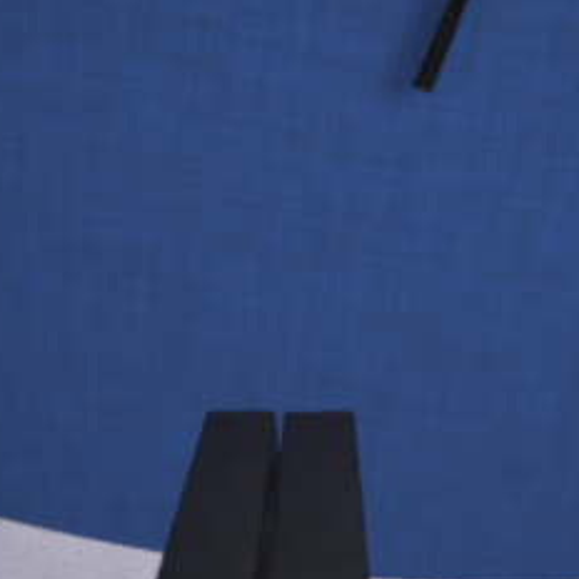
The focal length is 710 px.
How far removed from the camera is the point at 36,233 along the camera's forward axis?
0.703ft

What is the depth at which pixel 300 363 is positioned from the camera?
23.1 centimetres

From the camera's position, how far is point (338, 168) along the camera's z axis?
19.7cm

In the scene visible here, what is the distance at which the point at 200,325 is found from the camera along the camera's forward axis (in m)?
0.226

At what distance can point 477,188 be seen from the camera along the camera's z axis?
197 mm

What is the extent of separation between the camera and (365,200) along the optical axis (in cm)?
20.1

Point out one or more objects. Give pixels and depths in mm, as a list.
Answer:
- bolt (455,11): 166 mm

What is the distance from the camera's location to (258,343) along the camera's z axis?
22.8 centimetres
